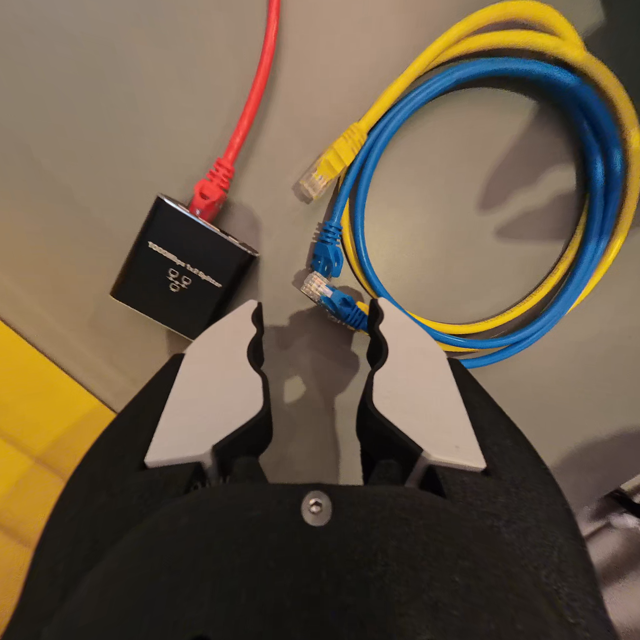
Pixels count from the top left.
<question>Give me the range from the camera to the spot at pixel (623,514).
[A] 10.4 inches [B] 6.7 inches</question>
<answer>A</answer>
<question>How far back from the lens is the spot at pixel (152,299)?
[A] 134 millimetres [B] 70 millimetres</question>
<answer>A</answer>
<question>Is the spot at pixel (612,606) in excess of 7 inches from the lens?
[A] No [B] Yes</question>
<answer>B</answer>
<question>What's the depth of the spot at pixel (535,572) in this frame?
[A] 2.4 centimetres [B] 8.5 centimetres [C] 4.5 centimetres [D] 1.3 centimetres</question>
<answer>C</answer>
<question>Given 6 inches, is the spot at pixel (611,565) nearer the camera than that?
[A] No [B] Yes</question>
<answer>A</answer>
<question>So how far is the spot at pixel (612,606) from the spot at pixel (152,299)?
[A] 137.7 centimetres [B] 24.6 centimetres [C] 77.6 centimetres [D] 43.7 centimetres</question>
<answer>D</answer>
